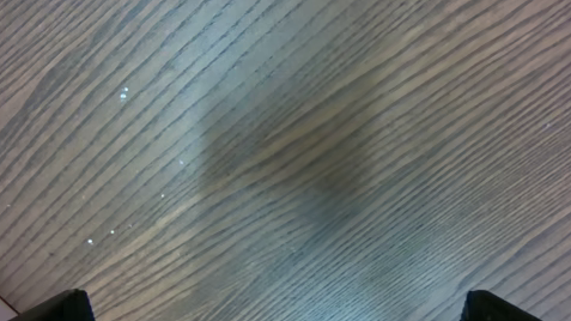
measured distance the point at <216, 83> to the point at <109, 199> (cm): 11
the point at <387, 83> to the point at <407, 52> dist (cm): 2
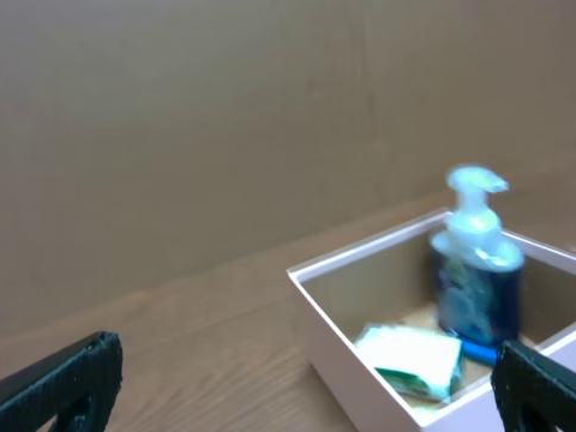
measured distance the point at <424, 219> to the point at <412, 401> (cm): 37
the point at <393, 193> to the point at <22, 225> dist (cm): 58
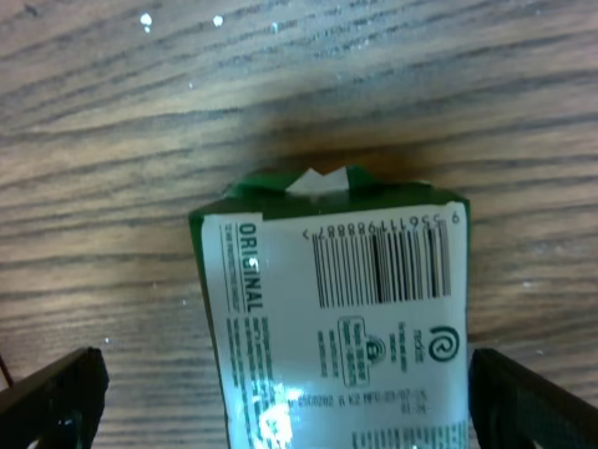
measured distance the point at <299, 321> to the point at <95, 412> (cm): 5
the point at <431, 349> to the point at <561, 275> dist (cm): 5
